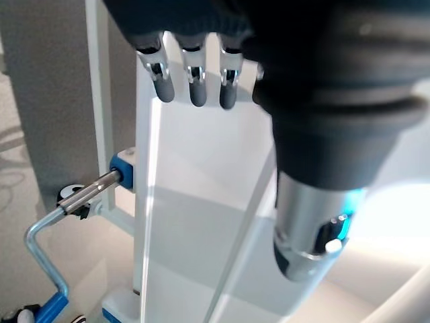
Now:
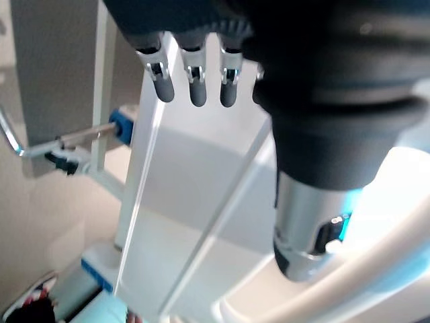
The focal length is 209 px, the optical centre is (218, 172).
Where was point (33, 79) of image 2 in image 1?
[37, 131]
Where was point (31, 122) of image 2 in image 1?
[40, 172]
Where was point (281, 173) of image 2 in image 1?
on the gripper
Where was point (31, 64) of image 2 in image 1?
[33, 117]
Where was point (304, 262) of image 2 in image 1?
on the gripper
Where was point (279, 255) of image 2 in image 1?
on the gripper
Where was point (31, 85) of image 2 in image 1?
[35, 137]
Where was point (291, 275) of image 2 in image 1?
on the gripper
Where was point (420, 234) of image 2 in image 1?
out of view
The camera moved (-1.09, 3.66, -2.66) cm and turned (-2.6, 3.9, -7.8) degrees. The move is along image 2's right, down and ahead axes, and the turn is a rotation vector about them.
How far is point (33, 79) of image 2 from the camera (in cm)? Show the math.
In image 1: (37, 131)
Lens distortion: small
Without the rotation = (37, 131) rotated by (2.6, -3.9, 7.8) degrees = (17, 91)
Parallax in x = 17 - 33 = -16 px
Pixels from centre = 17 - 218 = -201 px
Depth = (focal length · move right - pixels from centre · move ahead) / parallax = (209 · (-1.09) - (-201) · (-2.66)) / (-16) = (-227.81 - 534.66) / (-16) = -762.47 / (-16) = 47.7 cm
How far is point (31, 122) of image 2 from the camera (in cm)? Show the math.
In image 1: (40, 172)
Lens distortion: small
Without the rotation = (40, 172) rotated by (2.6, -3.9, 7.8) degrees = (16, 135)
Parallax in x = 16 - 31 = -15 px
Pixels from centre = 16 - 218 = -202 px
Depth = (focal length · move right - pixels from centre · move ahead) / parallax = (209 · (-1.09) - (-202) · (-2.66)) / (-15) = (-227.81 - 537.32) / (-15) = -765.13 / (-15) = 51.0 cm
